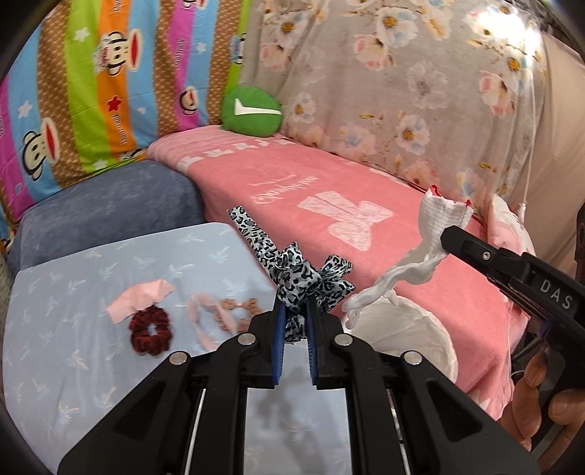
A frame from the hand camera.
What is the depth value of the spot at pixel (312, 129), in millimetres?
About 1087 mm from the camera.
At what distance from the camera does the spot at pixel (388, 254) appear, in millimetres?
493 mm.
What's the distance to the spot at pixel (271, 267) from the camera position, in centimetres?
Roughly 14.1 cm from the viewpoint.
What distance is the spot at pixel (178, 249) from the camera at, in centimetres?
Maybe 43.3 cm.
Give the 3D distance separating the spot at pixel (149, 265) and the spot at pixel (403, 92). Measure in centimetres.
It comes to 105.6 cm.
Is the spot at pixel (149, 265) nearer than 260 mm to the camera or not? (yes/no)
No.
